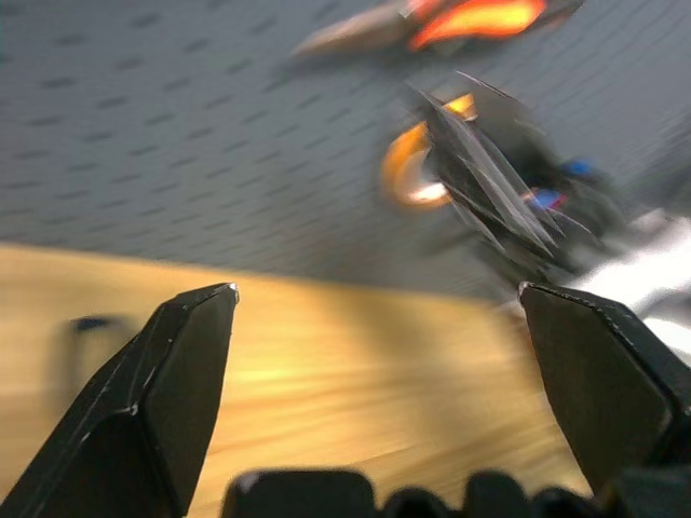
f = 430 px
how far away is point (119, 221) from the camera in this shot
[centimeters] 29.1 centimetres
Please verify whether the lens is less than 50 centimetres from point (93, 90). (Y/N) Y
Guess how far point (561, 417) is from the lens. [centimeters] 8.8 centimetres
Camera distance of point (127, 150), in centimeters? 24.9 centimetres
